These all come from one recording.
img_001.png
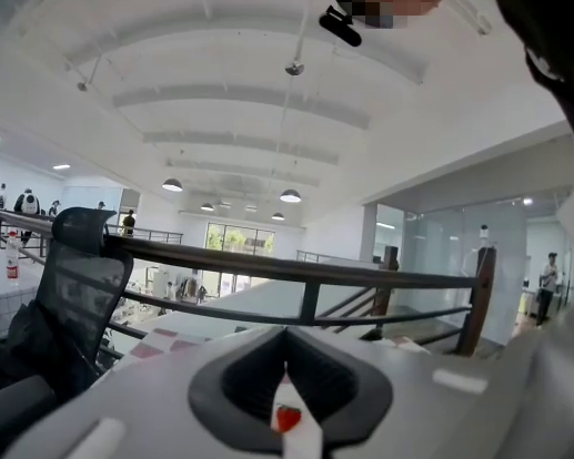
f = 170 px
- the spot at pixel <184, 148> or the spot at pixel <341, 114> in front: spot at pixel <341, 114>
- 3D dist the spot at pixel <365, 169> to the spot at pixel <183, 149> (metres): 4.5
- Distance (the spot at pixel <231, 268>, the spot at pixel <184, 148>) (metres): 4.8
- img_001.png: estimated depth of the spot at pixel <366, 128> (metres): 2.9
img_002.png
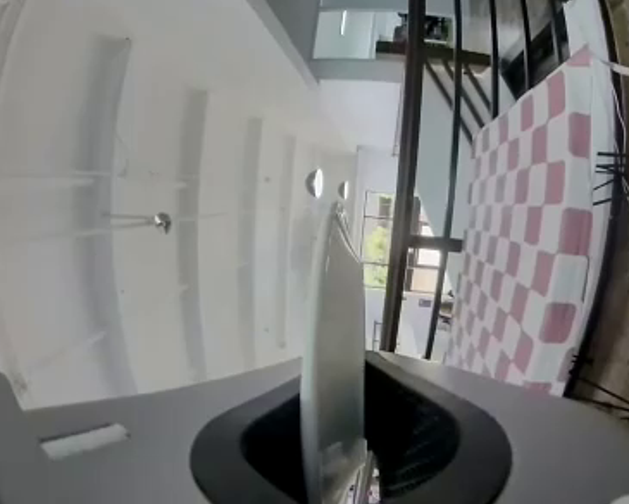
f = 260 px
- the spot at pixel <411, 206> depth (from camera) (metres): 1.0
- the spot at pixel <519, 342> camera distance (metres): 0.5
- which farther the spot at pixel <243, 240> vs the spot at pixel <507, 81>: spot at pixel <243, 240>
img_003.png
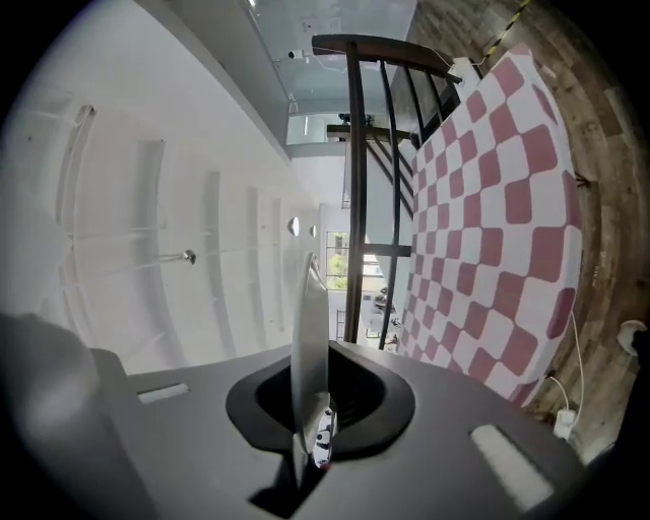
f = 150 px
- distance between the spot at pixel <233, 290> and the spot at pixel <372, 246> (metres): 3.6
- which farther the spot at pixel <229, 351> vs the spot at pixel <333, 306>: spot at pixel <333, 306>
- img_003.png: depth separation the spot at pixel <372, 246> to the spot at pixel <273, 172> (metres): 2.3
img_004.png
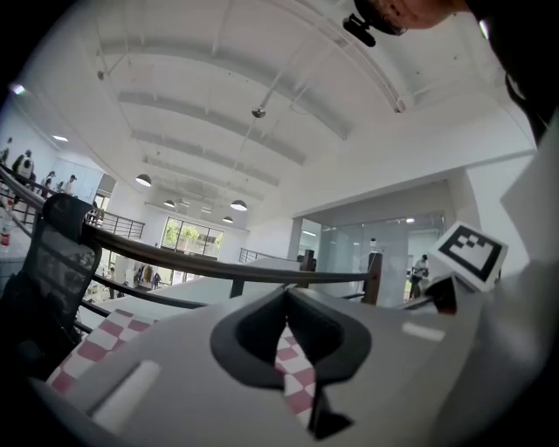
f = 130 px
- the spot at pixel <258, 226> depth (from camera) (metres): 5.4
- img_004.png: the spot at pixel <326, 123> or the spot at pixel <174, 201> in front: spot at pixel <326, 123>
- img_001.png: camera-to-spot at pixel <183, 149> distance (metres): 3.9
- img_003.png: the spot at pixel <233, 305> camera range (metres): 3.3
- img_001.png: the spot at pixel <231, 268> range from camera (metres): 0.6
